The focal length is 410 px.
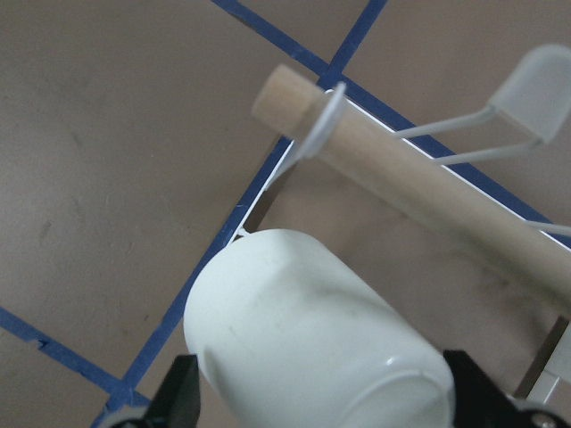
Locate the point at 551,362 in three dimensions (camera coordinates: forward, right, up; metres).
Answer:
(0.276, 0.177, -0.099)

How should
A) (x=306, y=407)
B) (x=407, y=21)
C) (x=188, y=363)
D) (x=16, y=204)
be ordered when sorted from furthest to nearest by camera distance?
(x=407, y=21) → (x=16, y=204) → (x=188, y=363) → (x=306, y=407)

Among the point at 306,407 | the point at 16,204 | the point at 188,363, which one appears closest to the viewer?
the point at 306,407

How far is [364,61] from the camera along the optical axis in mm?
268

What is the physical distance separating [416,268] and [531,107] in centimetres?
17.1

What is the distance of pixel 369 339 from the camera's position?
11.1 cm

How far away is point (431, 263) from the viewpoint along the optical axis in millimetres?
270

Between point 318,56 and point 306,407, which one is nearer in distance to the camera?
point 306,407

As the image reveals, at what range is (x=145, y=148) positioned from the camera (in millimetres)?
255

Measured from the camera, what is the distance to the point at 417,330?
0.884ft

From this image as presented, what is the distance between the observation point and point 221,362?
0.135m

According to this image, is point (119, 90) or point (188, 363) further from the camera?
point (119, 90)

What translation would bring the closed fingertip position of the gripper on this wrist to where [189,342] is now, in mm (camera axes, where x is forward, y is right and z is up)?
(1, -50, 8)

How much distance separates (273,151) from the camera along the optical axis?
26.2 centimetres

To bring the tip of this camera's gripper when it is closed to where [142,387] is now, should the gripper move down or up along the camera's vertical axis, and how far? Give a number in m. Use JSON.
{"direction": "down", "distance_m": 0.049}

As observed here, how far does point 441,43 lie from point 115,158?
22.1 cm

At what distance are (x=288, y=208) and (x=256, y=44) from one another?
0.106 m

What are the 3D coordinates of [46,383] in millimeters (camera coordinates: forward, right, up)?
(250, -145, -103)

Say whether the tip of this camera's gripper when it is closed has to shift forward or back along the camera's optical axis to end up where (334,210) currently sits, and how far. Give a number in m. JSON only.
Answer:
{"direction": "forward", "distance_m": 0.105}

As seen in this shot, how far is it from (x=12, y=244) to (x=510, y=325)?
0.320m

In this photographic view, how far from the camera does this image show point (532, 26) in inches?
10.97

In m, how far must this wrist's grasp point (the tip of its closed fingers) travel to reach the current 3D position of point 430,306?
0.137

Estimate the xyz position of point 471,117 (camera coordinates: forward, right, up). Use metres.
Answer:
(0.274, 0.121, 0.064)

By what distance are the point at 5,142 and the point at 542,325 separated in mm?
362

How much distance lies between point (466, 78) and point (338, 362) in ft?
0.768

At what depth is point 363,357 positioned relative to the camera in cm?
10.8

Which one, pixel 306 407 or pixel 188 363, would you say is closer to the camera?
pixel 306 407
